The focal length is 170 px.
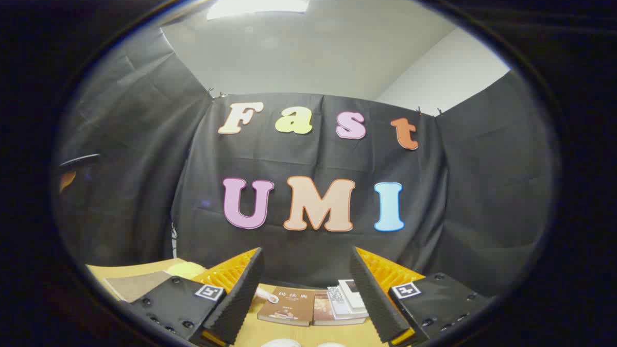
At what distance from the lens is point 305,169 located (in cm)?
100.7

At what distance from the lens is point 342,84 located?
7.646 feet

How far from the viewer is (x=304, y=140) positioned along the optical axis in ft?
3.58

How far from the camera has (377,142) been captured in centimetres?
105.8

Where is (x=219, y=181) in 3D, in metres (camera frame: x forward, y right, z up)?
(0.983, -0.576, -0.050)

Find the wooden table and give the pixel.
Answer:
(347,340)

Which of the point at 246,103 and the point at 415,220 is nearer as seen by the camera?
the point at 415,220

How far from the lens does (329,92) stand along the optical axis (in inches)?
98.05

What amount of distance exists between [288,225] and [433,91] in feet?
6.29

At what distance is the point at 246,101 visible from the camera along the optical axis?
127.5 centimetres

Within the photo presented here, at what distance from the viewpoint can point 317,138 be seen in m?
1.09

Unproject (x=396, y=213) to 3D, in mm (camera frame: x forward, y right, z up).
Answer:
(858, 512, -257)

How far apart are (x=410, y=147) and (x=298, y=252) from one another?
1.08 meters

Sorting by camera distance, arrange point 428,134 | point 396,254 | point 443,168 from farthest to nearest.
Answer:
point 428,134 > point 443,168 > point 396,254

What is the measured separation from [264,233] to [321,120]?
36.86 inches

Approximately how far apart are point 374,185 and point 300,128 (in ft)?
2.13

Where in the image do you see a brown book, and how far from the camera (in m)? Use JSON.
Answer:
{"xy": [287, 306], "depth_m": 0.402}

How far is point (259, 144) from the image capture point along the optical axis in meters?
1.09

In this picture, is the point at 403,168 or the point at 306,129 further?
the point at 306,129

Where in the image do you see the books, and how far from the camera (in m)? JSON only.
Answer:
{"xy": [319, 304], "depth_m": 0.427}
